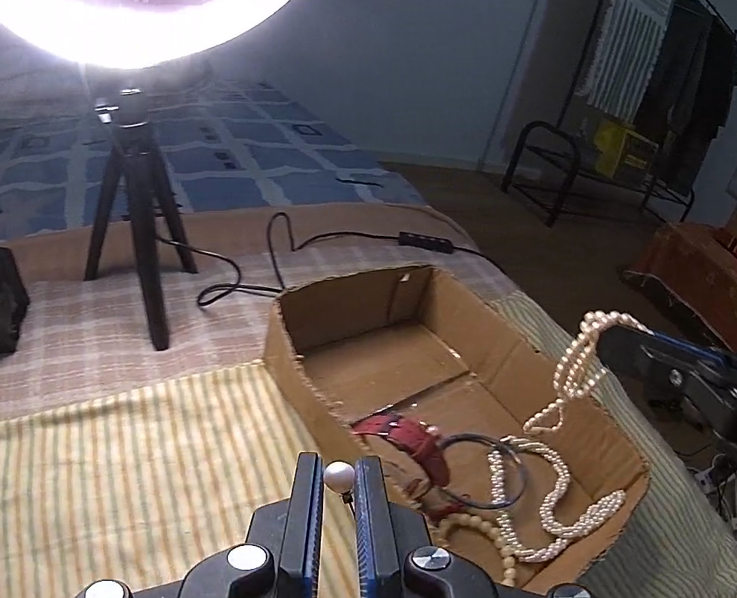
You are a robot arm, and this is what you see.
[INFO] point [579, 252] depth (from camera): 1676 mm
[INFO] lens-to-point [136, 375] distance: 306 mm
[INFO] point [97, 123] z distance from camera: 809 mm
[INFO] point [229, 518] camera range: 237 mm
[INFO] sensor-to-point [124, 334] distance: 340 mm
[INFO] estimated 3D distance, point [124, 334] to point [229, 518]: 187 mm
